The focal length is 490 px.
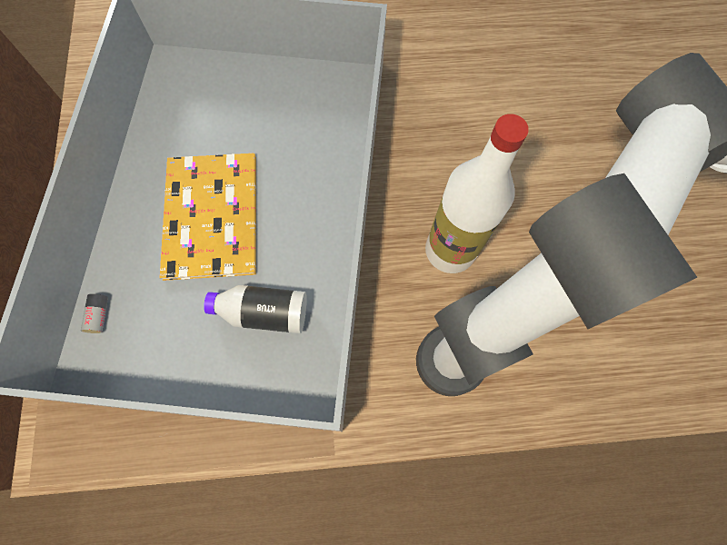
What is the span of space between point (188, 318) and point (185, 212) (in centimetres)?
15.9

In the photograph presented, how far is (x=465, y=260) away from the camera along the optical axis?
0.664 meters

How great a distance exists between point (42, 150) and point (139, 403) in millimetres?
1120

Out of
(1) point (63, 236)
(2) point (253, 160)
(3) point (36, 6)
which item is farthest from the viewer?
(3) point (36, 6)

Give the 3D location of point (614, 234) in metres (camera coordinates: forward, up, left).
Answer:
(0.291, 0.022, -0.149)

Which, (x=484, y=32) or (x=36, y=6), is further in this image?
(x=36, y=6)

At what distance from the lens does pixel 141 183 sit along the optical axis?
29.56 inches

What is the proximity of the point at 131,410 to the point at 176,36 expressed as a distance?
0.598m

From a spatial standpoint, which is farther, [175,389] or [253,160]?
[253,160]

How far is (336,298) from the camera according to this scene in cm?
69.7

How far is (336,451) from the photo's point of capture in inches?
25.00

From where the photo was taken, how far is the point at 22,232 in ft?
4.006

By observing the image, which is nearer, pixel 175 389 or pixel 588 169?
pixel 175 389

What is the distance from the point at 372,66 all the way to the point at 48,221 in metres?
0.542

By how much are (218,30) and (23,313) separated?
51.6 cm

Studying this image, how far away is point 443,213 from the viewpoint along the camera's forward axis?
584mm

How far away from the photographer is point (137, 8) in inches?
30.15

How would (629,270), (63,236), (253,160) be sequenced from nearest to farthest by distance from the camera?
1. (629,270)
2. (63,236)
3. (253,160)

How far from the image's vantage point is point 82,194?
0.679 metres

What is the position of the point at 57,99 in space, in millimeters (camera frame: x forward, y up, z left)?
(1425, 504, 890)

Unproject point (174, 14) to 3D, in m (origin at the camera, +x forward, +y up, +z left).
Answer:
(0.770, 0.405, 0.298)

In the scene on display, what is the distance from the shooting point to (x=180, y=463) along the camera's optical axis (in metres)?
0.628

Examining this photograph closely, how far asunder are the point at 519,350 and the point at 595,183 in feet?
0.675
